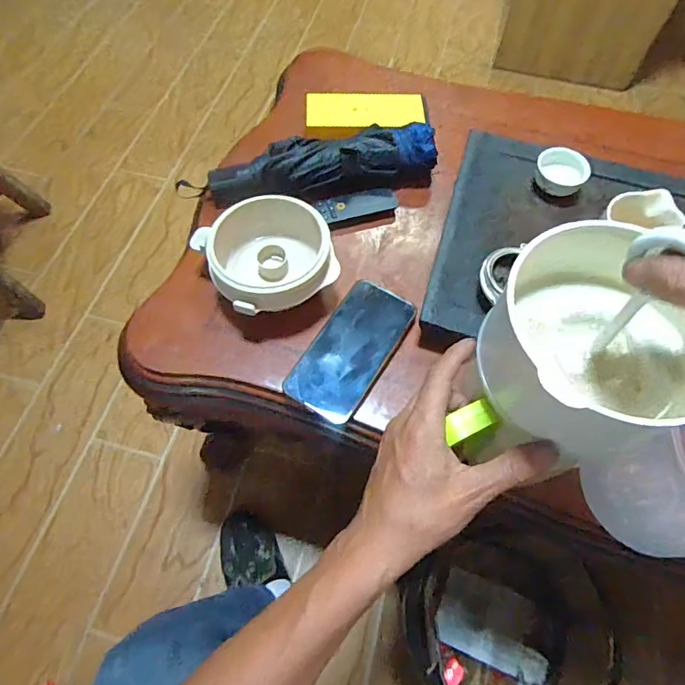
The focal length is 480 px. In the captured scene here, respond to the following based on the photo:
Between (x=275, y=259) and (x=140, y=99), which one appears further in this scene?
(x=140, y=99)

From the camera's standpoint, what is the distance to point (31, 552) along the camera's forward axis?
2.756 feet

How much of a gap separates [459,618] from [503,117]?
0.711 meters

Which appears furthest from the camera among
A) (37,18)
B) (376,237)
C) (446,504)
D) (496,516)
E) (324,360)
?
(37,18)

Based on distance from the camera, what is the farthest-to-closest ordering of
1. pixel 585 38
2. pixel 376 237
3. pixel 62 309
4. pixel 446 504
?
1. pixel 585 38
2. pixel 62 309
3. pixel 376 237
4. pixel 446 504

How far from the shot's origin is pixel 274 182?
1.781 ft

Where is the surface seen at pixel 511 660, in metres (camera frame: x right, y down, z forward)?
(0.237, 0.446, 0.671)

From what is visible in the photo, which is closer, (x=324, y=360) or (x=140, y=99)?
(x=324, y=360)

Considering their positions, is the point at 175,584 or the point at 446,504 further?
the point at 175,584

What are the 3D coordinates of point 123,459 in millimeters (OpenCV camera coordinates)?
(-411, 219, 899)

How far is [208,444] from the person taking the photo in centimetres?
88.8

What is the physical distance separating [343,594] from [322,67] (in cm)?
68.3

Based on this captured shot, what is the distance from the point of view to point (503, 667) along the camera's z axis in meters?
0.664

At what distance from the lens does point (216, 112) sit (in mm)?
1297

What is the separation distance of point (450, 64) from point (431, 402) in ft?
4.391

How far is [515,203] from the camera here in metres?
0.550

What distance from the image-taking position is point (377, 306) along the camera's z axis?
0.510m

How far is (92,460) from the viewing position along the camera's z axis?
899mm

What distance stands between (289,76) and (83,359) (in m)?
0.678

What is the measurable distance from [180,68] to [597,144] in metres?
1.200

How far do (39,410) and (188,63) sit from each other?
104.5 centimetres

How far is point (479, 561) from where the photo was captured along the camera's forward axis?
723 mm

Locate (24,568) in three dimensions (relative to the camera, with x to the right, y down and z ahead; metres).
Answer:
(-0.554, 0.394, 0.836)
